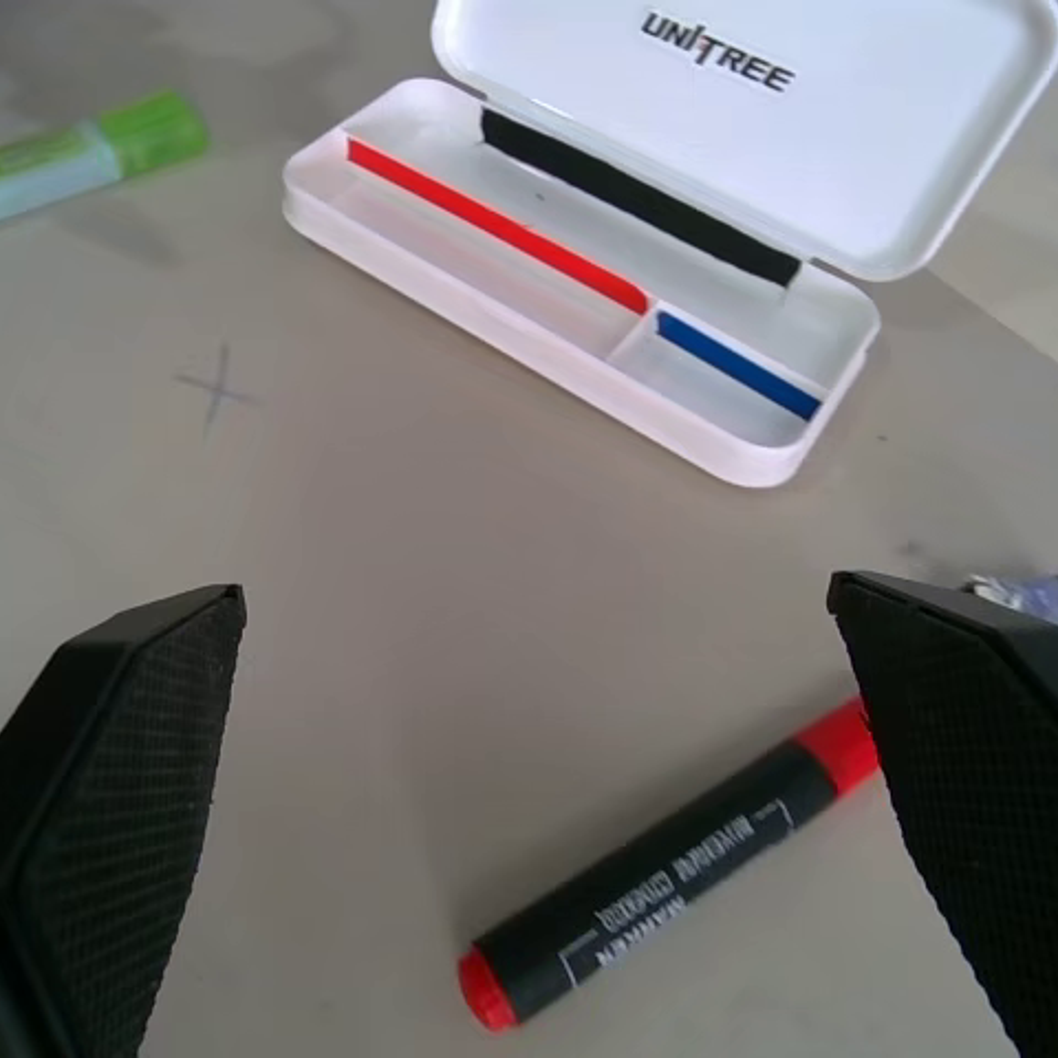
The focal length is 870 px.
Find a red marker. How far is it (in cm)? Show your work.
Position in the image: (536, 957)
Endpoints: (650, 831), (694, 899)
Size in pixels = sqrt((694 - 650)^2 + (899 - 831)^2) = 81 px
True size ≈ 1.7 cm
Distance from the camera = focal length * true size / size in pixels = 870 * 1.7 / 81 = 18.3 cm
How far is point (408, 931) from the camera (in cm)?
20.3
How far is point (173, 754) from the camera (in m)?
0.080
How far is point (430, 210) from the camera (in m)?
0.320
